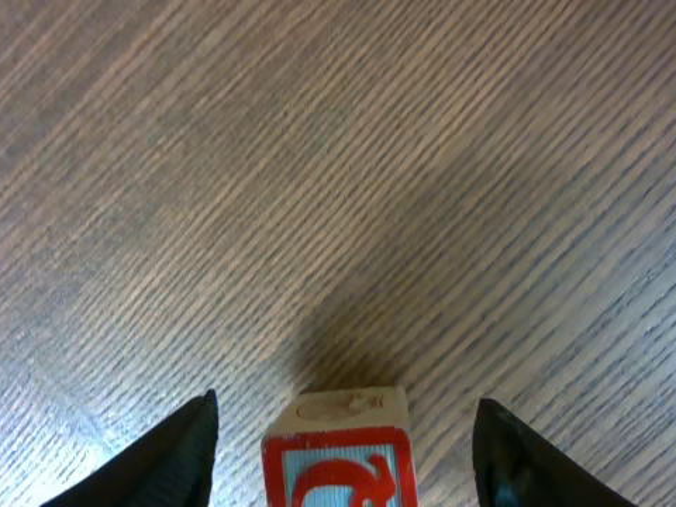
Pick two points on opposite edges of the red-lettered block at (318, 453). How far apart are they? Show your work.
Physical size ≈ 2.8 cm
Edges: (264, 458), (408, 445)
Size in the image = sqrt((408 - 264)^2 + (458 - 445)^2) = 145 px
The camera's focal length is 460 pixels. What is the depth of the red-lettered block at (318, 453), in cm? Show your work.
Depth = focal length * physical size / size in the image = 460 * 2.8 / 145 = 8.9 cm
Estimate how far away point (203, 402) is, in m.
0.088
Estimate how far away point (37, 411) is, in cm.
12.8
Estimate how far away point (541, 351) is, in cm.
11.5
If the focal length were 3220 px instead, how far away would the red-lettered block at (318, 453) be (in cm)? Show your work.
Depth = focal length * physical size / size in the image = 3220 * 2.8 / 145 = 62.2 cm
